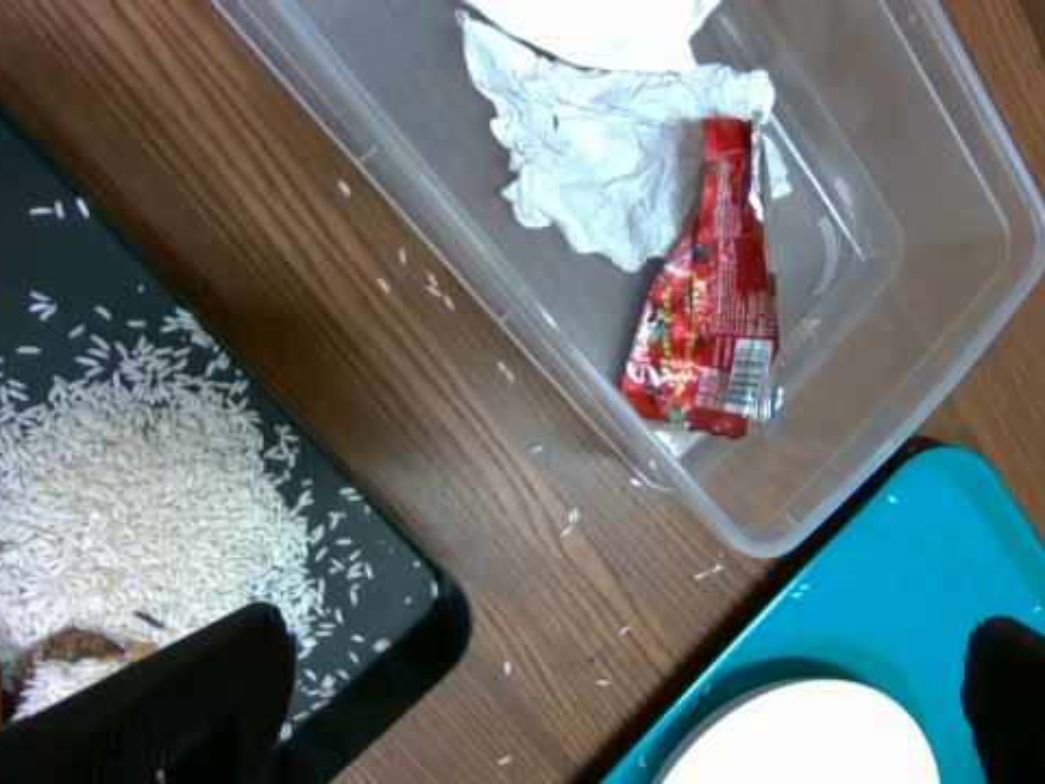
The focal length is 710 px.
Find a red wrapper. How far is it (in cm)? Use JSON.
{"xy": [704, 356], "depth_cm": 31.4}
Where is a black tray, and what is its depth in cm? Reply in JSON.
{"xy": [11, 251], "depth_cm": 24.4}
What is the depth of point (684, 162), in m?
0.31
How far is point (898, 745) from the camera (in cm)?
39.1
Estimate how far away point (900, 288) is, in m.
0.36
